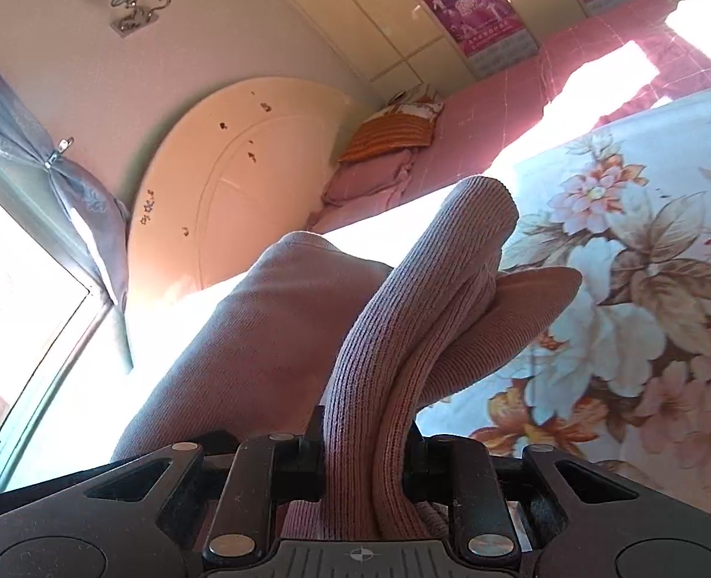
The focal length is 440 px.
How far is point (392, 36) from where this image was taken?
2.173 m

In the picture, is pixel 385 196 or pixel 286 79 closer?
pixel 385 196

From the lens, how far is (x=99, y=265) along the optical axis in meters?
1.028

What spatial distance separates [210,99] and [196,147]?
246 mm

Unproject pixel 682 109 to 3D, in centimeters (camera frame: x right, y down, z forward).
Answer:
(31.7, -18.1, 31.7)

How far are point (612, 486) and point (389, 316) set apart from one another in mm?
63

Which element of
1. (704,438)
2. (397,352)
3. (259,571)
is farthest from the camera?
(704,438)

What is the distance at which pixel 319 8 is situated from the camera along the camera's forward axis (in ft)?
7.002

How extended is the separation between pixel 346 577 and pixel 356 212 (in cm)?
147.9

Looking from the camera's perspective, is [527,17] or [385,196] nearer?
[385,196]

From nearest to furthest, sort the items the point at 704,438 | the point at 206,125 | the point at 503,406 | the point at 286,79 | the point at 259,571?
1. the point at 259,571
2. the point at 704,438
3. the point at 503,406
4. the point at 206,125
5. the point at 286,79

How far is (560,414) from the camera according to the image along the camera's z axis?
22.7cm

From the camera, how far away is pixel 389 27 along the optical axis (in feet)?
7.010

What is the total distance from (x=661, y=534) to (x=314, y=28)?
8.682 ft

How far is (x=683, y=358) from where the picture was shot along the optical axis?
0.191 m

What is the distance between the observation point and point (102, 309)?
108.7 cm

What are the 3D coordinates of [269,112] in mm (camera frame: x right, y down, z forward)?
(-352, -719, 1678)

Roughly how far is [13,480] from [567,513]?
3.863ft

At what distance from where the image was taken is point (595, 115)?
877 millimetres

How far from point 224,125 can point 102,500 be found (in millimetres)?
1612

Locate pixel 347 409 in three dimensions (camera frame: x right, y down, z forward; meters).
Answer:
(-0.002, 0.027, 0.098)

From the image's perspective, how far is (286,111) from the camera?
1.758 metres

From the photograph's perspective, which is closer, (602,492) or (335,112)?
(602,492)
